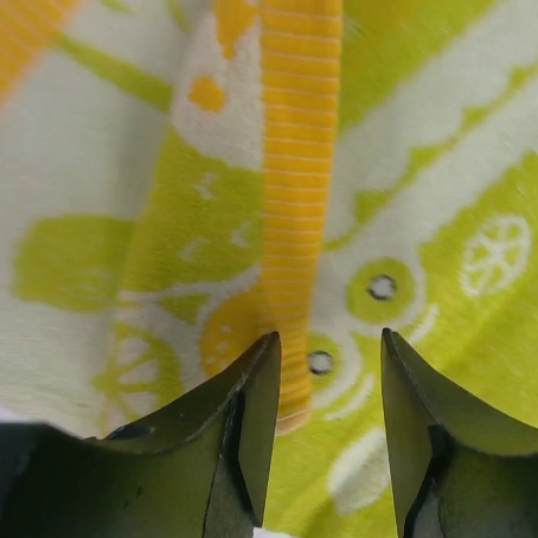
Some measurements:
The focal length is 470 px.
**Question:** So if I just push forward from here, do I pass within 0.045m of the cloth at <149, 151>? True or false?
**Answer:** False.

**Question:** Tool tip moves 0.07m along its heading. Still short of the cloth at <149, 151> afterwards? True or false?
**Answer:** False.

